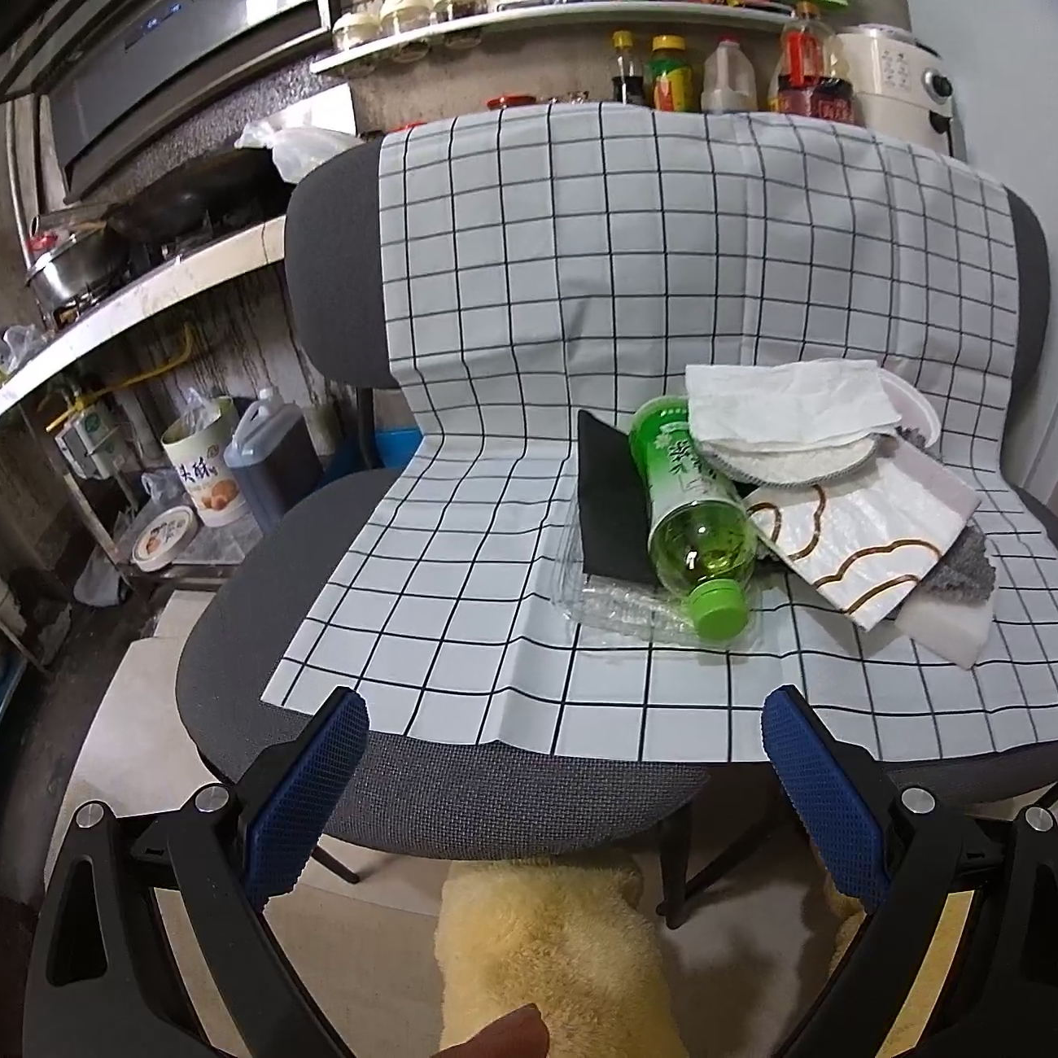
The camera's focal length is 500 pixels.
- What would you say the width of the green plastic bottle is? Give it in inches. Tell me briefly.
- 2.2 inches
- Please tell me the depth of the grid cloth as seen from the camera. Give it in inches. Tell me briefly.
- Looks like 14.9 inches.
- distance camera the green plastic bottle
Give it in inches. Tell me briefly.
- Estimated at 11.1 inches.
